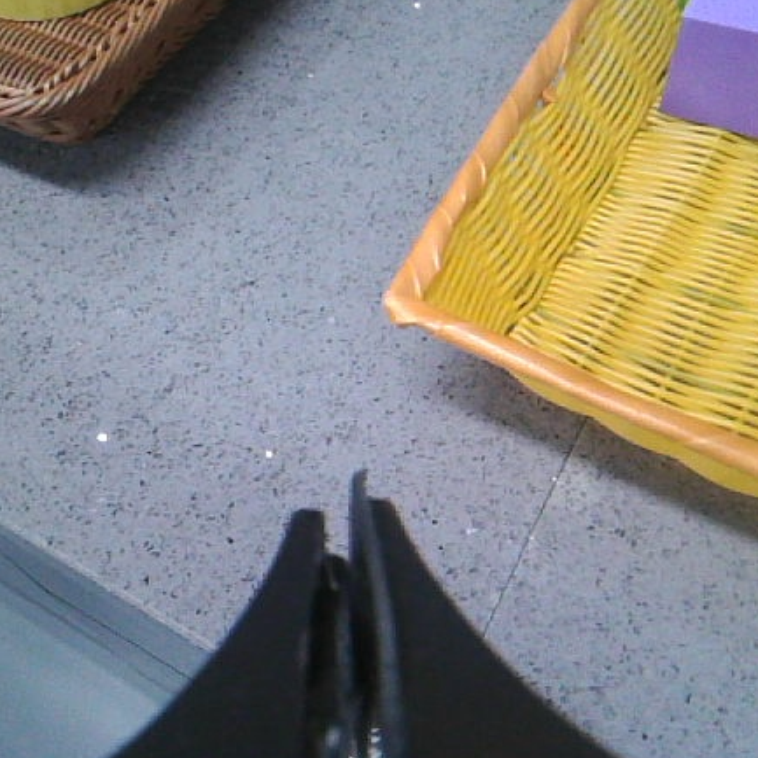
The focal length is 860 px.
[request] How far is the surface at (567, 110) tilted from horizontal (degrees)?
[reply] 52 degrees
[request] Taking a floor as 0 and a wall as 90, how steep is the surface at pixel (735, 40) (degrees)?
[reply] 88 degrees
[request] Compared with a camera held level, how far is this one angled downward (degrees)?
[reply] 59 degrees
